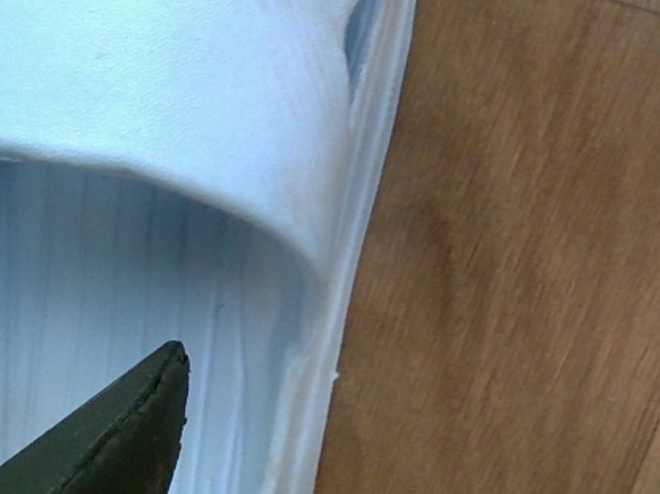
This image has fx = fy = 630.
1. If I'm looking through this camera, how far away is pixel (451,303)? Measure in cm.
Approximately 15.4 cm.
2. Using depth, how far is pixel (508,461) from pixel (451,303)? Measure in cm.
Approximately 4.3 cm.
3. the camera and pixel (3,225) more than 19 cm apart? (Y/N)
N.
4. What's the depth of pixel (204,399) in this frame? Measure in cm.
Approximately 15.0 cm.
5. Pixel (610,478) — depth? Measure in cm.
Approximately 15.2 cm.
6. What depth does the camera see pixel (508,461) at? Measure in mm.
Approximately 156 mm.
